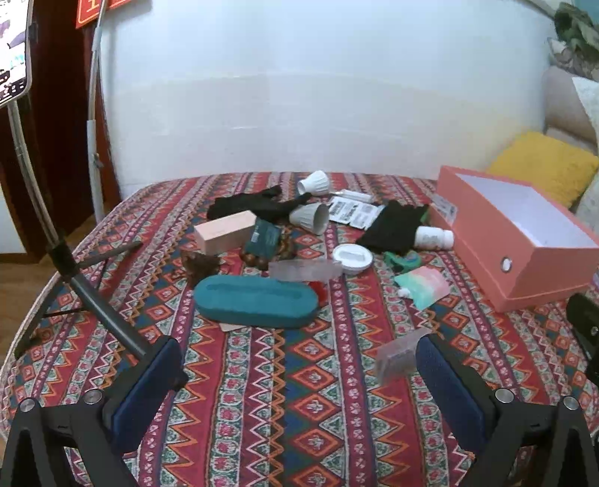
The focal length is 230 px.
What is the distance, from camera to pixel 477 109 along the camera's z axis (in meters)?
0.63

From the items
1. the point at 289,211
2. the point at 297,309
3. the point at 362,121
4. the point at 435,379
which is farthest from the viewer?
the point at 362,121

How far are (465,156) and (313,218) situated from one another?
80.4cm

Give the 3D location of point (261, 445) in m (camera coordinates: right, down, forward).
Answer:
(-0.038, 0.206, 0.183)

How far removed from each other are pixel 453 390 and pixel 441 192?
502 mm

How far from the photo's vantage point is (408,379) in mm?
242

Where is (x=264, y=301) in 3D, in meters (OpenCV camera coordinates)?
(-0.047, 0.072, 0.323)

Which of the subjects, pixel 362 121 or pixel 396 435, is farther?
pixel 362 121

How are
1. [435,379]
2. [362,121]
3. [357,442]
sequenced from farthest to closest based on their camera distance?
[362,121]
[357,442]
[435,379]

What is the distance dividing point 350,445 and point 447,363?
0.20m

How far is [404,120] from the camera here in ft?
2.34

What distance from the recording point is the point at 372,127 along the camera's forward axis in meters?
0.74

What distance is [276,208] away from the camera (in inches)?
20.70

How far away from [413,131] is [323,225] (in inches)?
23.13

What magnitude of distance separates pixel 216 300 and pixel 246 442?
19.8cm

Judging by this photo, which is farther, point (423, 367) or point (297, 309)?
point (297, 309)

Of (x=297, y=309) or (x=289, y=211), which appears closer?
(x=297, y=309)

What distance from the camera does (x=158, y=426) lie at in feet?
0.59

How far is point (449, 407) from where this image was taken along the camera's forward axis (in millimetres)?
60

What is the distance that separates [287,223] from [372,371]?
1.217 ft

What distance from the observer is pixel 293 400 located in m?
0.23

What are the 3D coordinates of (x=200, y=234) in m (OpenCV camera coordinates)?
(-0.193, -0.030, 0.439)

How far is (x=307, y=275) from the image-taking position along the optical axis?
1.174 feet
